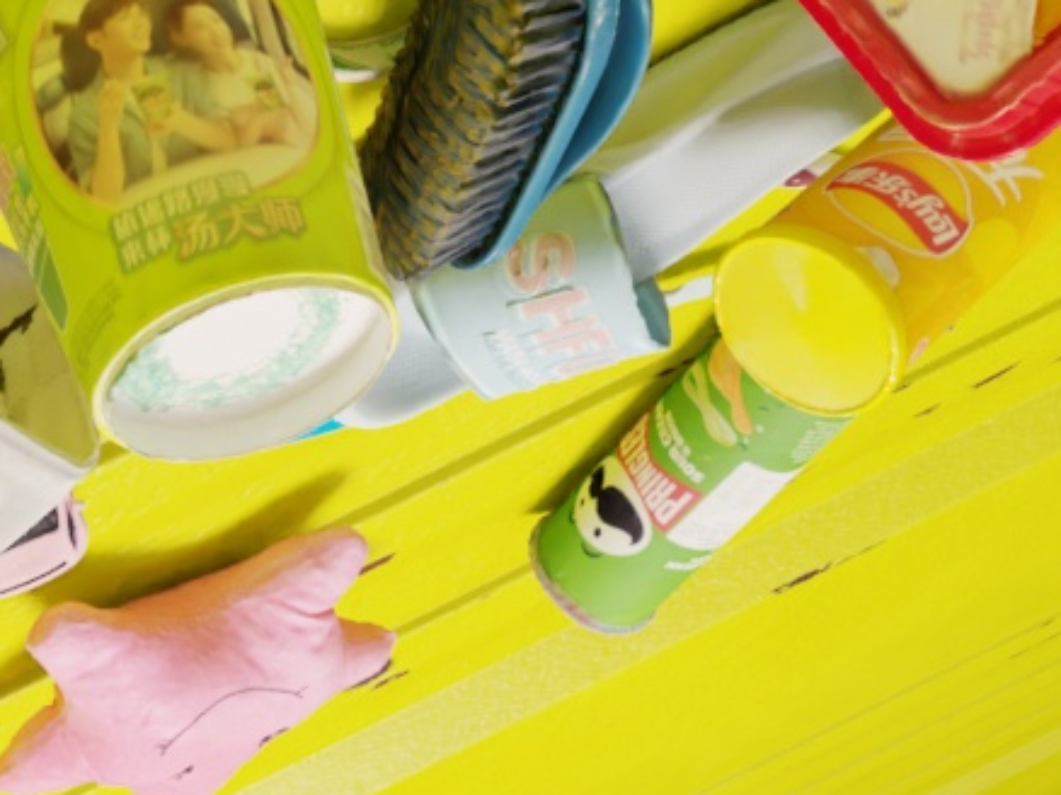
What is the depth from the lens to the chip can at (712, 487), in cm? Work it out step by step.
Opposite edges: (772, 389), (557, 607)
Actual span across the view ≈ 13.7 cm
Apparent span = sqrt((772 - 557)^2 + (607 - 389)^2) = 306 px
Focal length ≈ 2220 px
Distance = focal length * actual span / apparent span = 2220 * 13.7 / 306 = 99.4 cm
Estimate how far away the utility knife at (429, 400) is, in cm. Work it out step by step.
Opposite edges: (303, 436), (706, 296)
Actual span across the view ≈ 17.0 cm
Apparent span = sqrt((706 - 303)^2 + (436 - 296)^2) = 427 px
Distance = focal length * actual span / apparent span = 2220 * 17.0 / 427 = 88.4 cm
